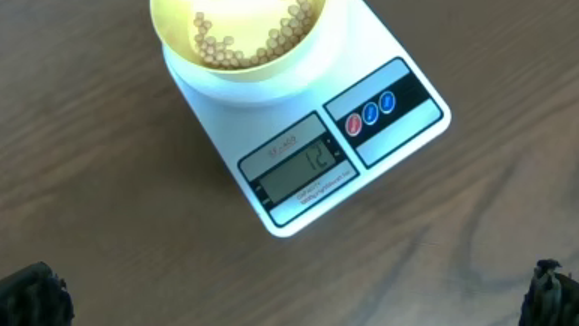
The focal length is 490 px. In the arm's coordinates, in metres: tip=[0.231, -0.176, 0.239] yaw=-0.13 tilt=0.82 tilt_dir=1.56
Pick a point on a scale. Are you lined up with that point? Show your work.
Scale: at (314, 128)
Spot straight below the gripper: (340, 308)
Gap right in the picture ≈ -0.015 m
Gap up in the picture ≈ 0.118 m
Picture right, in the arm's axes = (cos(yaw), sin(yaw)) = (cos(-0.13), sin(-0.13)) = (0.992, -0.130)
Picture up, in the arm's axes = (-sin(yaw), cos(yaw)) = (0.130, 0.992)
Move = gap right × picture right + gap up × picture up = -0.015 × (0.992, -0.130) + 0.118 × (0.130, 0.992) = (0.000, 0.119) m
Target = tip + move = (0.231, -0.176) + (0.000, 0.119) = (0.231, -0.057) m
Distance to move = √(0.000² + 0.119²) = 0.119 m
Lined up (within 0.02 m)? 0.119 ≥ 0.02, so no
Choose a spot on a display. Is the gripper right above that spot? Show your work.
Display: at (311, 163)
Spot straight below the gripper: (340, 308)
Gap right in the picture ≈ -0.017 m
Gap up in the picture ≈ 0.095 m
Picture right, in the arm's axes = (cos(yaw), sin(yaw)) = (cos(-0.13), sin(-0.13)) = (0.992, -0.130)
Picture up, in the arm's axes = (-sin(yaw), cos(yaw)) = (0.130, 0.992)
Move = gap right × picture right + gap up × picture up = -0.017 × (0.992, -0.130) + 0.095 × (0.130, 0.992) = (-0.005, 0.096) m
Target = tip + move = (0.231, -0.176) + (-0.005, 0.096) = (0.226, -0.080) m
Distance to move = √((-0.005)² + 0.096²) = 0.096 m
Lined up (within 0.02 m)? 0.096 ≥ 0.02, so no
